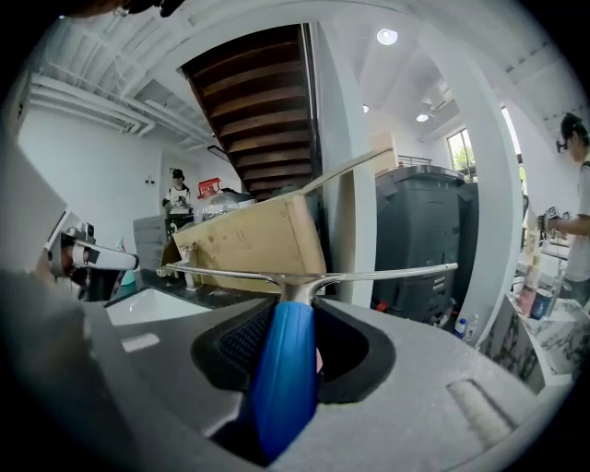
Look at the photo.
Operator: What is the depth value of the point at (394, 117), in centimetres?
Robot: The distance from the camera to the point at (394, 117) is 360.2 cm.
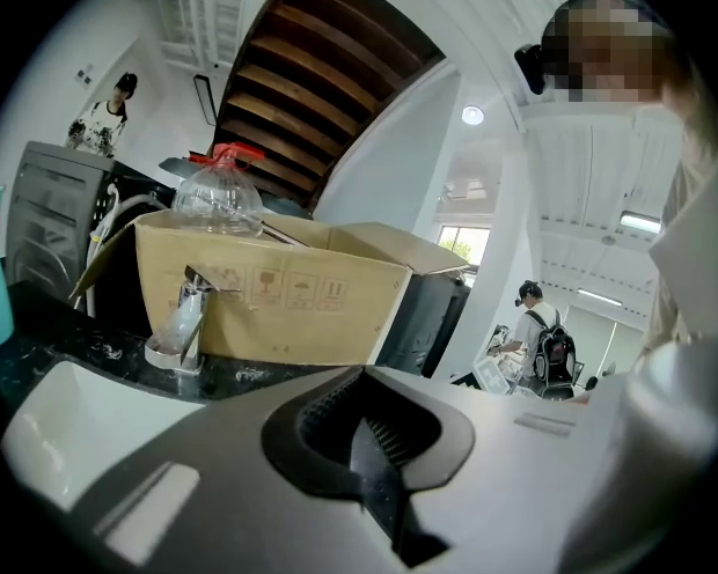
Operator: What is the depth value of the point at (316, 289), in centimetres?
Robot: The distance from the camera to the point at (316, 289) is 30.7 cm.
